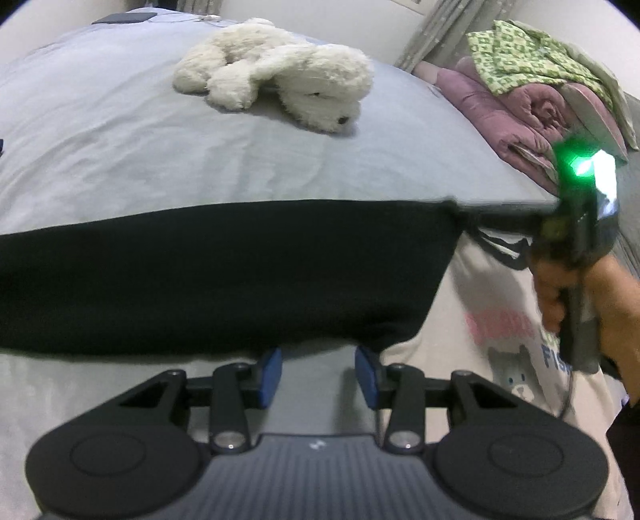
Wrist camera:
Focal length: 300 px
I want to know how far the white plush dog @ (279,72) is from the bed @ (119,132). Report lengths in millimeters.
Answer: I get 195mm.
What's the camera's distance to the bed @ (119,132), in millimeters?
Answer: Around 229mm.
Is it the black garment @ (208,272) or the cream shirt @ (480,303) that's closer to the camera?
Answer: The closer one is the black garment.
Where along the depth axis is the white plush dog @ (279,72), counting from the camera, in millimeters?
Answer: It's roughly 290mm from the lens.
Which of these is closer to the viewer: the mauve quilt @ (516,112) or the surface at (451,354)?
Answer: I'd say the surface at (451,354).
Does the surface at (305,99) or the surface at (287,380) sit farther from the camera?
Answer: The surface at (305,99) lies farther out.
